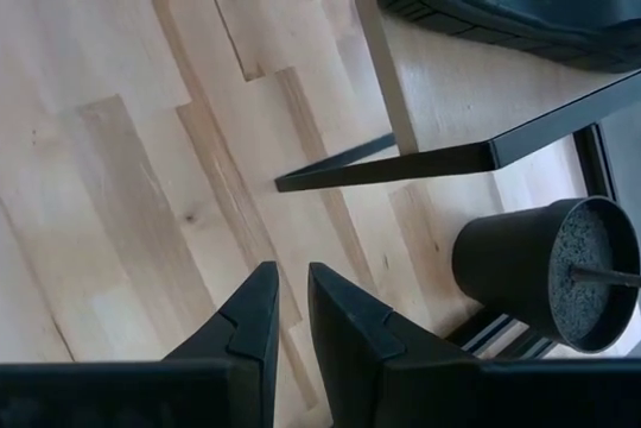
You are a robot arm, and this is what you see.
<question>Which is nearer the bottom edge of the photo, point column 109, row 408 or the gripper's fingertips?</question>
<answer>point column 109, row 408</answer>
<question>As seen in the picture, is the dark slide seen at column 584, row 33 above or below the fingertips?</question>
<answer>above</answer>
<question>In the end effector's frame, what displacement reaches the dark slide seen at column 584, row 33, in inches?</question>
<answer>right: 4.8 inches, up: 2.7 inches, forward: 3.1 inches</answer>
